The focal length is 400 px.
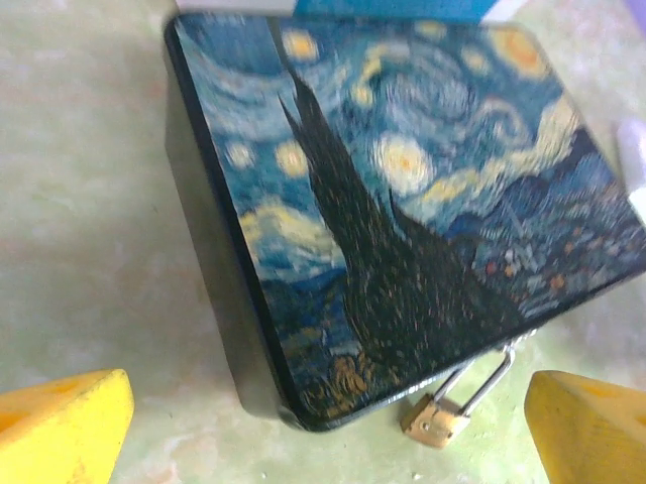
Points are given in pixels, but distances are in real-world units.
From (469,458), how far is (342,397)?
153 mm

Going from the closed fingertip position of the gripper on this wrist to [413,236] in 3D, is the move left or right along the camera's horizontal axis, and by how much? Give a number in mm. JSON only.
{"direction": "right", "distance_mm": 38}

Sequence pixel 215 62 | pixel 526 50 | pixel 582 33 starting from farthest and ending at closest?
pixel 582 33
pixel 526 50
pixel 215 62

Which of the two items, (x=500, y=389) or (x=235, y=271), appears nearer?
(x=235, y=271)

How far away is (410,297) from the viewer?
0.520ft

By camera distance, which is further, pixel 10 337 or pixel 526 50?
pixel 526 50

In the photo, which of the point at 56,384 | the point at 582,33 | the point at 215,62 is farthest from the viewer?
the point at 582,33

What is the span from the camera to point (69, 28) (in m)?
0.238

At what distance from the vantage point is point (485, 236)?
186mm

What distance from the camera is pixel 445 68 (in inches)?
8.64

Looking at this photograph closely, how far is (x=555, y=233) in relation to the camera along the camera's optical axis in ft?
0.672

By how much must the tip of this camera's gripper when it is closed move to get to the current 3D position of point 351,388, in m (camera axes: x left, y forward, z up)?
(-0.009, 0.041, -0.021)

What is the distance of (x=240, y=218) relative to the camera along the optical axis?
14.4 centimetres

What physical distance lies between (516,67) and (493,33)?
2.7 centimetres

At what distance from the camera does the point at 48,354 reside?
7.04 inches

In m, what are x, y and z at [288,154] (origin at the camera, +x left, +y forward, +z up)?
(0.014, 0.161, 0.035)

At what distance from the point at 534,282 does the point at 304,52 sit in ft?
0.502

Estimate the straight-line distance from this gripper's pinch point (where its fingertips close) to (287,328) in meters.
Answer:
0.043

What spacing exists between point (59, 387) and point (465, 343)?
138 millimetres

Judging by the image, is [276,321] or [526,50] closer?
[276,321]

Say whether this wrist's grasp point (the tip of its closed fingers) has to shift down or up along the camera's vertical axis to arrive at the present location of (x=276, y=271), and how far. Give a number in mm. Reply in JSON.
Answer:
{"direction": "up", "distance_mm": 19}

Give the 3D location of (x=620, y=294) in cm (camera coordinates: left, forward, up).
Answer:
(-25.9, 34.2, -4.6)

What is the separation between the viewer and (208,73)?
161 millimetres

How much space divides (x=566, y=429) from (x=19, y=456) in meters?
0.099

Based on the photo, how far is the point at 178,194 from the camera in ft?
0.744

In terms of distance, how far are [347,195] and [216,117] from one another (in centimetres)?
6.1

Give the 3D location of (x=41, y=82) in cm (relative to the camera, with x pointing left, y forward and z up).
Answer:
(15.8, 22.0, 9.0)
